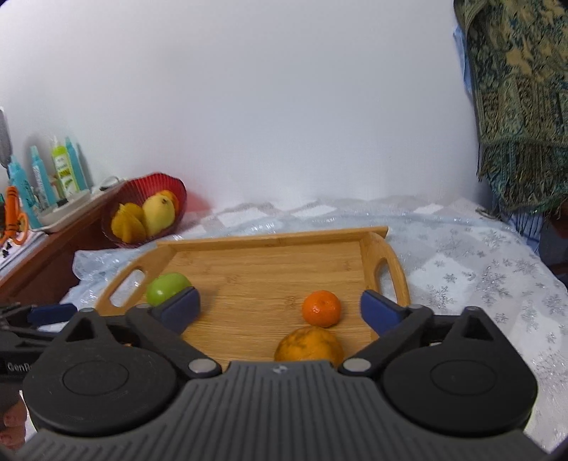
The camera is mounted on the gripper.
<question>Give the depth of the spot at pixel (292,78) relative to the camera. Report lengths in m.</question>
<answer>0.51</answer>
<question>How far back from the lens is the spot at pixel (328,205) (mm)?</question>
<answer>566</answer>
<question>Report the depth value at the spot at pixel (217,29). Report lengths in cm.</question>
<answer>47</answer>
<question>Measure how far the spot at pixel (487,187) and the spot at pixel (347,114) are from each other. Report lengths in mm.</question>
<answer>417</answer>
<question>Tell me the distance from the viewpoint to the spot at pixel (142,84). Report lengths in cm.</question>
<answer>55</answer>
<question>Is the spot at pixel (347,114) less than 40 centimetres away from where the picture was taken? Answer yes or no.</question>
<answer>No</answer>
